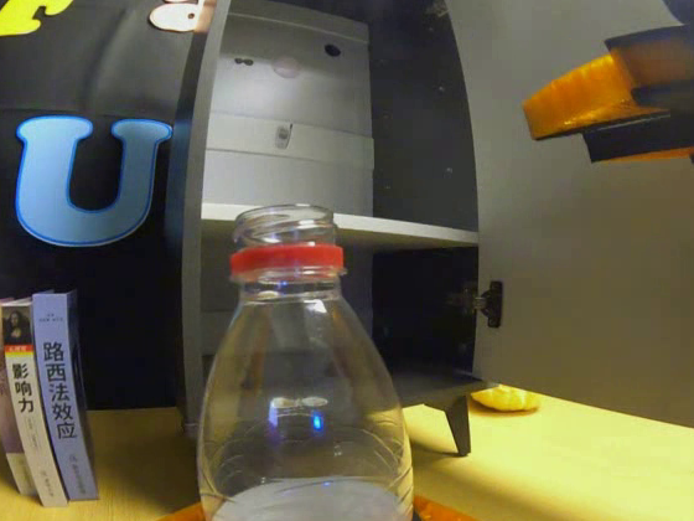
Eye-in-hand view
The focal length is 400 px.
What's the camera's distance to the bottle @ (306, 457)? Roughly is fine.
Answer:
0.08 meters
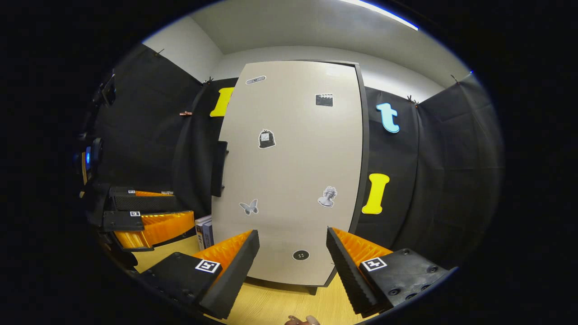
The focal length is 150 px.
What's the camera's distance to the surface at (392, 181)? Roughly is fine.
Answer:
0.88 meters
